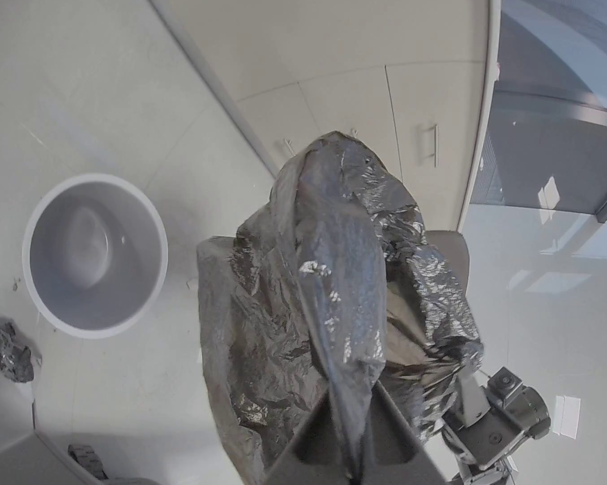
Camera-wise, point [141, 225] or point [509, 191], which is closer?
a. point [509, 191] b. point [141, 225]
b

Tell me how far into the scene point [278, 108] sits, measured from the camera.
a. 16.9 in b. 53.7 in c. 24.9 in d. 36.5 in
c

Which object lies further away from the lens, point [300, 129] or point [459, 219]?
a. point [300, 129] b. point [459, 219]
b

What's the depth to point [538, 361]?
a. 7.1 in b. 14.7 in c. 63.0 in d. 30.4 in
d

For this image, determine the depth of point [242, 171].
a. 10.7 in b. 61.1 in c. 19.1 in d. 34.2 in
d

